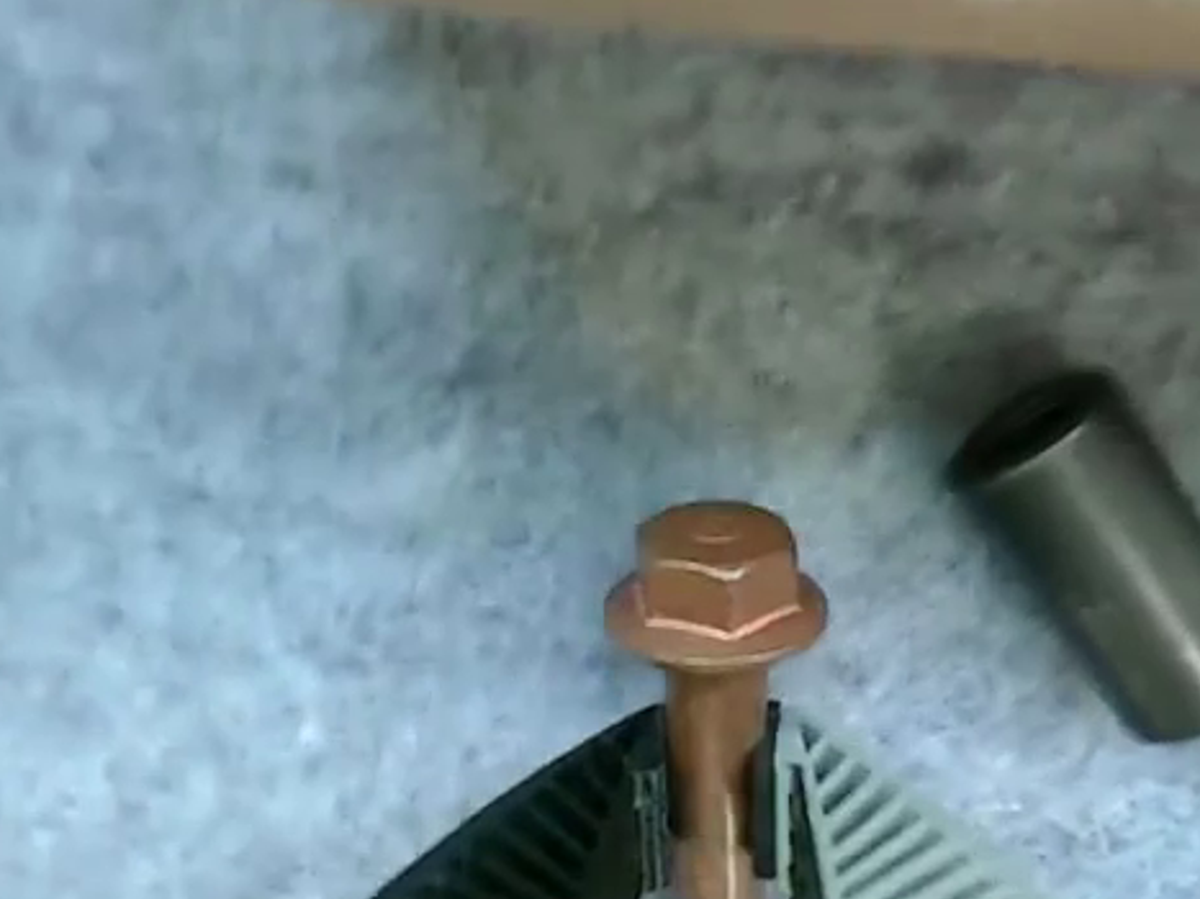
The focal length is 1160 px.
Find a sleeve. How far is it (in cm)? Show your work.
Location: (1116, 558)
Opposite edges: (1049, 611), (1196, 504)
Size in the image = √((1196 - 1049)² + (611 - 504)²) = 182 px
Real size ≈ 1.6 cm
Distance from the camera = focal length · real size / size in the image = 1160 · 1.6 / 182 = 10.2 cm
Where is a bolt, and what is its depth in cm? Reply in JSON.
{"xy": [715, 723], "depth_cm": 11.0}
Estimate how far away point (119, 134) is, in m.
0.101
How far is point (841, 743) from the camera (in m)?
0.113
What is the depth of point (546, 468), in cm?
11.2
